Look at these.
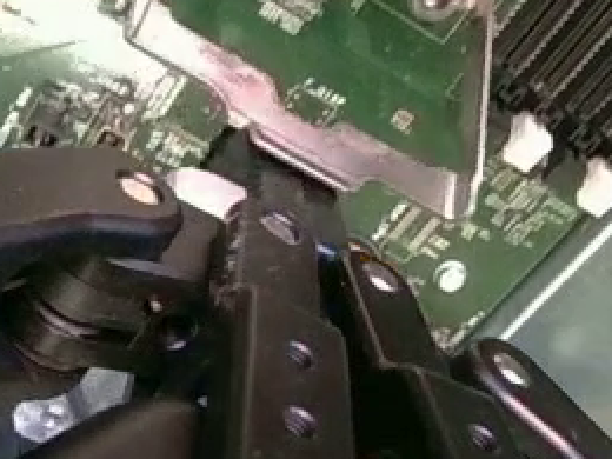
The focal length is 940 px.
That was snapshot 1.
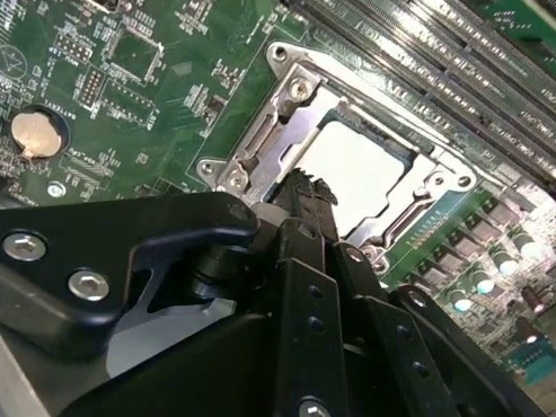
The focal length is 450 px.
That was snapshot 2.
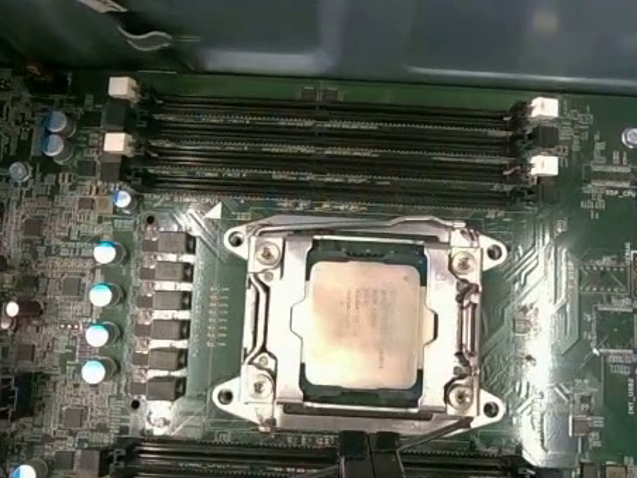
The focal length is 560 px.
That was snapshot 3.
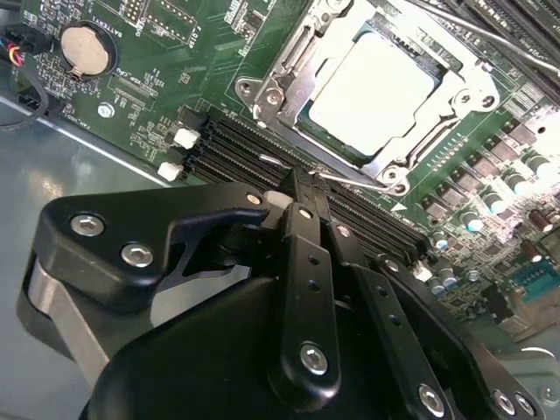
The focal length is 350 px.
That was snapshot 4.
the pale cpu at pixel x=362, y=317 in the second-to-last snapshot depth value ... 7.6 inches
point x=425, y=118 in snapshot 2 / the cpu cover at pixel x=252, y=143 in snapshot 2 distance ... 2.7 inches
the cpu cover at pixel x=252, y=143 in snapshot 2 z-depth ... 7.0 inches
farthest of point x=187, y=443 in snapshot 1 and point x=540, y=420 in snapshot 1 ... point x=540, y=420 in snapshot 1
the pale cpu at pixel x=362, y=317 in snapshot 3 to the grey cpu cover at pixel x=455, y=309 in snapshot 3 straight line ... 1.3 inches
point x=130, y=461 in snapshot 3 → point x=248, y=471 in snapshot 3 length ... 1.6 inches
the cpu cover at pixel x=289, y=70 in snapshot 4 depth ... 5.8 inches
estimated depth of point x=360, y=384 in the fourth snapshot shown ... 2.7 inches
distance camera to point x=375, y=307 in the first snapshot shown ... 4.9 inches
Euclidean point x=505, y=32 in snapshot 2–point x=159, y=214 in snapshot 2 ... 5.2 inches
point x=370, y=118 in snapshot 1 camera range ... 8.1 inches
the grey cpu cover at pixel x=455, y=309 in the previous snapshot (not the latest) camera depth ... 7.6 inches
